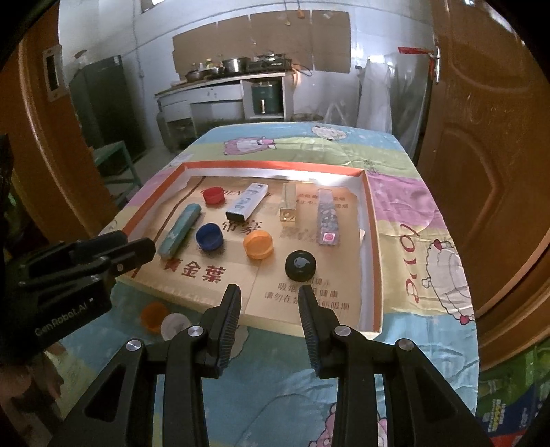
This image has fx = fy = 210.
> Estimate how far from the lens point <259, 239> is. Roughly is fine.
approx. 22 cm
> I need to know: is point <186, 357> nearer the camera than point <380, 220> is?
yes
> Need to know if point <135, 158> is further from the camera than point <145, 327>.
yes
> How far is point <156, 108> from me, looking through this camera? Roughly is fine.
approx. 198 cm
